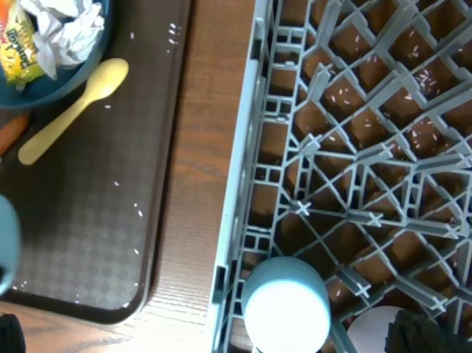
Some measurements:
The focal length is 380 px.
For a grab at the centre of this view, which way would the grab be too far relative to the white tissue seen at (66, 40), left or right? right
If the gripper needs to reach the white tissue, does it go right or left from the camera's viewpoint? left
